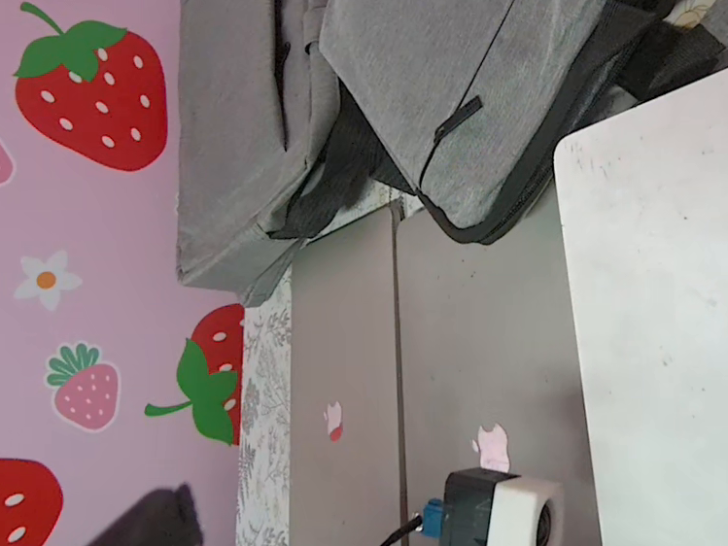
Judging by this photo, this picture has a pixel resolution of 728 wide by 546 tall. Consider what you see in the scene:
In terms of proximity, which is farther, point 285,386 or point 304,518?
point 285,386

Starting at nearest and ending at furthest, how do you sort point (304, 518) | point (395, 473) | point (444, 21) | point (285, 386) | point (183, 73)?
point (444, 21), point (395, 473), point (304, 518), point (285, 386), point (183, 73)

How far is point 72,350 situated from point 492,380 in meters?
0.62

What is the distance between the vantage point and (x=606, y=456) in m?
0.26

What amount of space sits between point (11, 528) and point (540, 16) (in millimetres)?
776

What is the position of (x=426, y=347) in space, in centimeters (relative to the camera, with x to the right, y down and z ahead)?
(4.7, 4.6, 47.3)

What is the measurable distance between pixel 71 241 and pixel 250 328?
0.23 metres

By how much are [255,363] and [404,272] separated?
381 millimetres

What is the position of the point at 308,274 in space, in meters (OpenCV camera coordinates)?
(-0.048, -0.003, 0.671)

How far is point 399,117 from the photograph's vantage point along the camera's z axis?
42.3cm

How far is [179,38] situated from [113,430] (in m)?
0.45

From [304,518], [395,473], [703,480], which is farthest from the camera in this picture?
[304,518]

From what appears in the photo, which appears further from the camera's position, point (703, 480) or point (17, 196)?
point (17, 196)

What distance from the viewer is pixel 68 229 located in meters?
0.88

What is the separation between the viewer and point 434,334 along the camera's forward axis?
464 mm

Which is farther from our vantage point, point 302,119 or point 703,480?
point 302,119

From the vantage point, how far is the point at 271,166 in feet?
1.98

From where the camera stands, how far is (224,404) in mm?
942

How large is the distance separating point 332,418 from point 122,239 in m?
0.43

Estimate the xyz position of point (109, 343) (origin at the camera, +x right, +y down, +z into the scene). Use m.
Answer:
(-0.290, 0.068, 0.890)

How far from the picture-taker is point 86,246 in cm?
88.4

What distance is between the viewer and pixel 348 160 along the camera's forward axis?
21.75 inches

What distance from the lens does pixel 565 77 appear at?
30.4 cm
